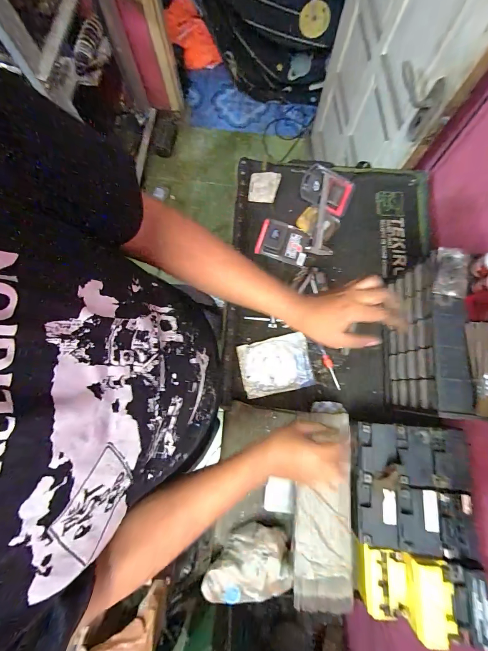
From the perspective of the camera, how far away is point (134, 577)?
370mm

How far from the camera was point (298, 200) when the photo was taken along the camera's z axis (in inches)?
30.75

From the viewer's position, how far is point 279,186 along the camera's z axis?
781 millimetres

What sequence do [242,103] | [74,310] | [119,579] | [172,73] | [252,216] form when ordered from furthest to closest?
[242,103] > [172,73] > [252,216] > [119,579] > [74,310]

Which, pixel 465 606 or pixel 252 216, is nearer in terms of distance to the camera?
pixel 465 606

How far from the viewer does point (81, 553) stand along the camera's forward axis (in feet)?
0.844

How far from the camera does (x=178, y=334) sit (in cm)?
38.9

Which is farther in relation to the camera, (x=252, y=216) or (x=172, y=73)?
(x=172, y=73)

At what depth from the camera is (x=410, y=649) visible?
1059 mm

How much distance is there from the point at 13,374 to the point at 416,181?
947mm

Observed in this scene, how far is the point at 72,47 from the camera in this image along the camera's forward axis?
111.6 cm

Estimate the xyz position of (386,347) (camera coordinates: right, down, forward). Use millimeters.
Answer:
(329, 48, 687)

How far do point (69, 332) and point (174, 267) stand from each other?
8.77 inches

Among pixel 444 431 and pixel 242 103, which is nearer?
pixel 444 431

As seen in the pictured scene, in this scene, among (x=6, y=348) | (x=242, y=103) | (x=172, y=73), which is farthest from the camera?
(x=242, y=103)

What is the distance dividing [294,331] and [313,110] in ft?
5.193

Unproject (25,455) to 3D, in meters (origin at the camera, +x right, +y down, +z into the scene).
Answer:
(-0.146, 0.086, 0.212)

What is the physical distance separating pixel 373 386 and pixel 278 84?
5.827 ft

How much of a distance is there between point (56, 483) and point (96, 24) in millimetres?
1537

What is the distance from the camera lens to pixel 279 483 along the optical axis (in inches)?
26.20

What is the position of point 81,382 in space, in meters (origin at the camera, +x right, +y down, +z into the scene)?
(-0.131, 0.044, 0.253)

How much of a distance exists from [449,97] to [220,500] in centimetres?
89.5

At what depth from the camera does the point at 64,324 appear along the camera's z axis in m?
0.235
